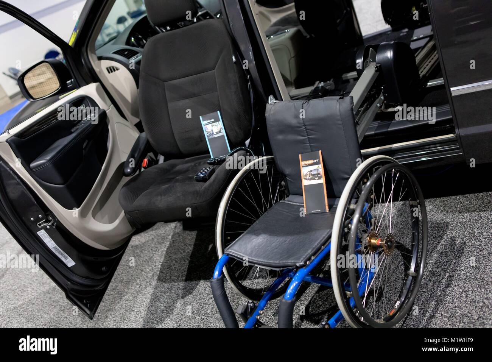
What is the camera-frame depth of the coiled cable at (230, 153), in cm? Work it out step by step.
Edges: (207, 161), (252, 150)
Actual size parallel to the image plane ≈ 26.2 cm
Apparent size = √((252 - 207)² + (161 - 150)²) = 46 px
Focal length ≈ 430 px
Distance from the camera = focal length · actual size / apparent size = 430 · 26.2 / 46 = 244.9 cm
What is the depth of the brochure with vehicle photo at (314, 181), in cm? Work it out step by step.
Edges: (310, 152), (317, 213)
Actual size parallel to the image plane ≈ 27.7 cm
Apparent size = √((317 - 310)² + (213 - 152)²) = 61 px
Distance from the camera = focal length · actual size / apparent size = 430 · 27.7 / 61 = 195.3 cm
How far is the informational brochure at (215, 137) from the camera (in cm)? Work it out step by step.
Edges: (209, 113), (221, 157)
Actual size parallel to the image plane ≈ 27.7 cm
Apparent size = √((221 - 209)² + (157 - 113)²) = 46 px
Distance from the camera = focal length · actual size / apparent size = 430 · 27.7 / 46 = 258.9 cm
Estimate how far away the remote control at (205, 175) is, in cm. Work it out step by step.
Edges: (197, 181), (212, 166)
Actual size parallel to the image plane ≈ 11.8 cm
Apparent size = √((212 - 197)² + (181 - 166)²) = 21 px
Distance from the camera = focal length · actual size / apparent size = 430 · 11.8 / 21 = 241.6 cm
